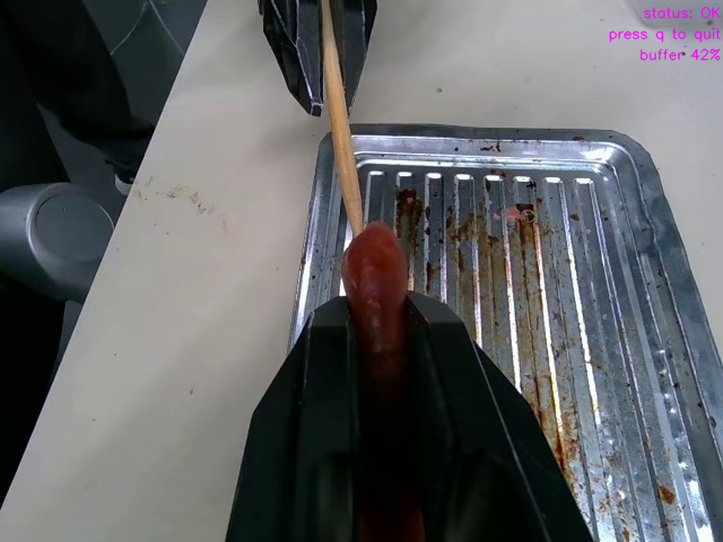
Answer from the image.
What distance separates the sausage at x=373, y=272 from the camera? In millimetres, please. 85 mm.
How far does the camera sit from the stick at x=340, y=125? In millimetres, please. 127 mm.
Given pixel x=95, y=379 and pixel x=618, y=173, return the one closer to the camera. Pixel x=95, y=379.
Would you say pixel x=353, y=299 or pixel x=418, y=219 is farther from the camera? Pixel x=418, y=219.
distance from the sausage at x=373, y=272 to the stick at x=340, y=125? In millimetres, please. 59 mm.
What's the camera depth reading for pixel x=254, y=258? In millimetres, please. 186 mm.
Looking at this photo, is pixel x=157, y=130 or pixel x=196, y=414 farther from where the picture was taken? Pixel x=157, y=130.
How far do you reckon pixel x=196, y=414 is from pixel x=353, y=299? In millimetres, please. 100 mm.
